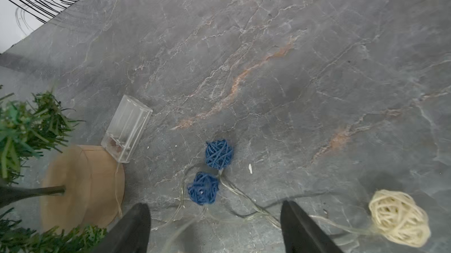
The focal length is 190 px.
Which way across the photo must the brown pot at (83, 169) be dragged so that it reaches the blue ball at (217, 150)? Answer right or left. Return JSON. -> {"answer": "right"}
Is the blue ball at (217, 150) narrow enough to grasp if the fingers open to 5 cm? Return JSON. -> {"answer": true}
